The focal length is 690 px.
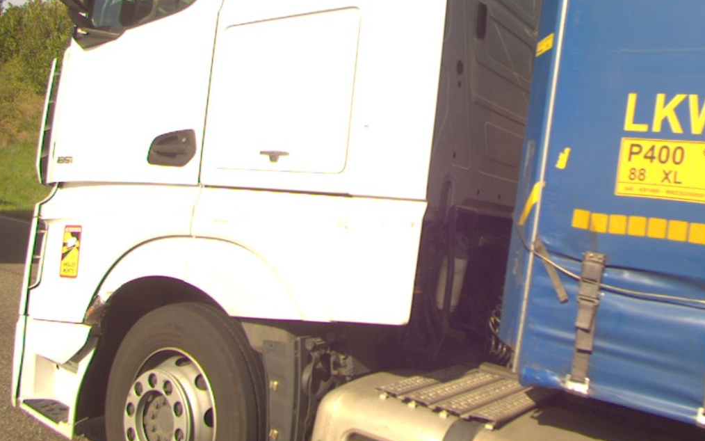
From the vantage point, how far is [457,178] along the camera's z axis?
9.52 feet

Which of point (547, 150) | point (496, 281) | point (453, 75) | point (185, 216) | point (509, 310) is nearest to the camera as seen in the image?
point (547, 150)

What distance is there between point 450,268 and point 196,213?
3.65 feet

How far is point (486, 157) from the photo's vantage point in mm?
3175

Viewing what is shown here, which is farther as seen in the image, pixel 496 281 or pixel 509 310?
pixel 496 281

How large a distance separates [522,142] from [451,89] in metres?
0.99

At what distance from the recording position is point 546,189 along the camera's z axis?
202 centimetres

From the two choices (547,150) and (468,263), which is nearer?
(547,150)

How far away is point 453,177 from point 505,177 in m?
0.60

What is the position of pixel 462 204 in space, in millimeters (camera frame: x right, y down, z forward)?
(479, -65, 2887)

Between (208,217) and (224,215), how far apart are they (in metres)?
0.09

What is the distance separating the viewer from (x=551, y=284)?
1.98 metres

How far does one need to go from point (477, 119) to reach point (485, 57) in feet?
0.96

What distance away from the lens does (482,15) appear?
3.02 m

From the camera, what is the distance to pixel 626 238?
1829 millimetres

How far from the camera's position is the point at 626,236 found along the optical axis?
72.1 inches

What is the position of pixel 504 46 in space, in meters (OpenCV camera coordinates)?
(0.75, -0.81, 3.28)

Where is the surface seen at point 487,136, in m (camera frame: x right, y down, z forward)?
(0.65, -0.38, 3.16)

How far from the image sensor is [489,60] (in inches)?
123

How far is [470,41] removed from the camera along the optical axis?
2.90m

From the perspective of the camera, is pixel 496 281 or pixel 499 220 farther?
pixel 496 281

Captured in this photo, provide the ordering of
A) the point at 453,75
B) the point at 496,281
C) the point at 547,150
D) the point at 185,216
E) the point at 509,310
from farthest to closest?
the point at 496,281 > the point at 509,310 > the point at 185,216 > the point at 453,75 > the point at 547,150

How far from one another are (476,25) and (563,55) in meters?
0.99
